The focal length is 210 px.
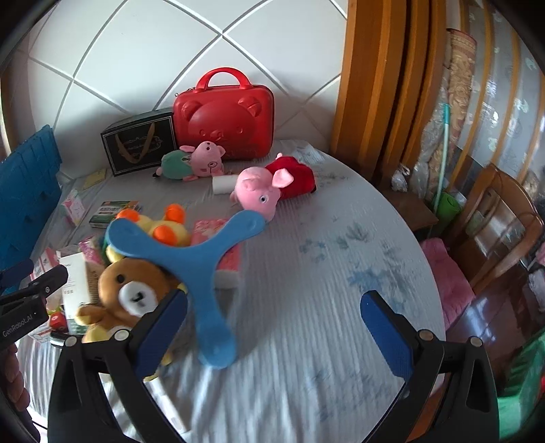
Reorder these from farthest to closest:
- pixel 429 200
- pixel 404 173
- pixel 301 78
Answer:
pixel 429 200 > pixel 404 173 > pixel 301 78

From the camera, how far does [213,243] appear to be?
0.299m

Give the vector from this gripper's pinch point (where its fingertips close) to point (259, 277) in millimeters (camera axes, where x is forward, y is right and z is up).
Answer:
(214, -22, -42)

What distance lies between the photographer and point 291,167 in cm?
44.1

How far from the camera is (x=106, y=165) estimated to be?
626mm

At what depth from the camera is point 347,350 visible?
10.05 inches

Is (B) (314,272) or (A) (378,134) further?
(A) (378,134)

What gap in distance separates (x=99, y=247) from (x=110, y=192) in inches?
14.76

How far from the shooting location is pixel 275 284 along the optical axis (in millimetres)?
335

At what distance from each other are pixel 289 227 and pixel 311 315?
0.190 m

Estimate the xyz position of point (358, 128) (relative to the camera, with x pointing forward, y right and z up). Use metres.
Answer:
(0.704, 0.338, 0.399)

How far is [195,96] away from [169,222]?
1.232 ft

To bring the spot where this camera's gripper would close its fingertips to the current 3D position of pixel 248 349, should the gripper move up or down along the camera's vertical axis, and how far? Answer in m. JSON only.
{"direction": "down", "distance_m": 0.129}

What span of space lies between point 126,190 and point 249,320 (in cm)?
52.8

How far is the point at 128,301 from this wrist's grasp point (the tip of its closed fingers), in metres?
0.185

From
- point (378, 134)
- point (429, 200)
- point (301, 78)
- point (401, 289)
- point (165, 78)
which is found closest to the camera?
point (401, 289)

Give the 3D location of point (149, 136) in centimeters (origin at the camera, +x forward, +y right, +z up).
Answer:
(52.3, -38.1, 29.3)

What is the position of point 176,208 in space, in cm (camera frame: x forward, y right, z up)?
(34.7, -17.0, 3.9)

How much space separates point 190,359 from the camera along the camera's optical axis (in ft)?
0.782

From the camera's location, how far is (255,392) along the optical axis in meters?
0.214

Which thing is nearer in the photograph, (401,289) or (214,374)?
(214,374)

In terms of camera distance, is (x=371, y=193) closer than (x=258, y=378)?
No

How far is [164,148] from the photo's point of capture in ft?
1.875

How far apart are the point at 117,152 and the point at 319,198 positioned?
0.653 metres

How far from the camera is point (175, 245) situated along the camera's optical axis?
29.2 centimetres

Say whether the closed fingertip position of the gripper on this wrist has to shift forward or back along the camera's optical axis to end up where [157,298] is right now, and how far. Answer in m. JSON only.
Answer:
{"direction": "forward", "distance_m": 0.097}

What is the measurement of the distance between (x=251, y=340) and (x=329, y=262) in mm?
195
